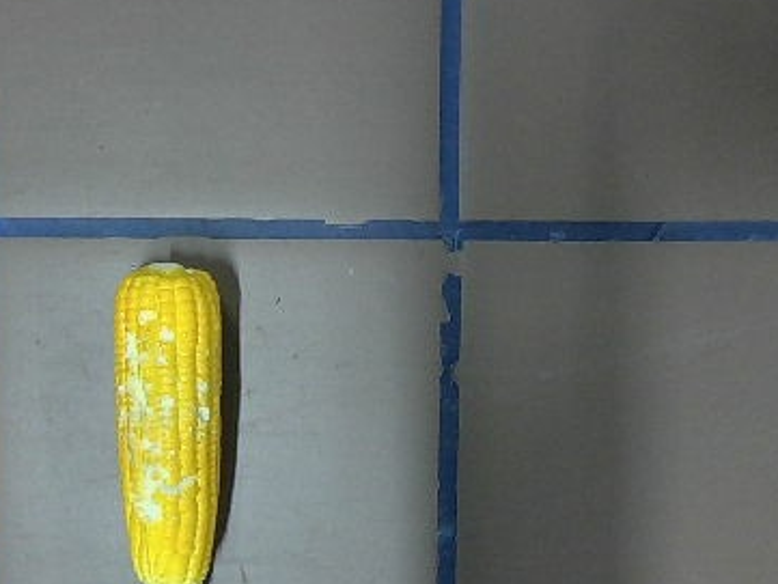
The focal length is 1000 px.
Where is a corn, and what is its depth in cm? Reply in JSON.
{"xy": [167, 300], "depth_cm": 46.1}
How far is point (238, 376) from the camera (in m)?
0.503
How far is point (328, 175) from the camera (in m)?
0.489
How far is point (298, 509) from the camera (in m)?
0.510
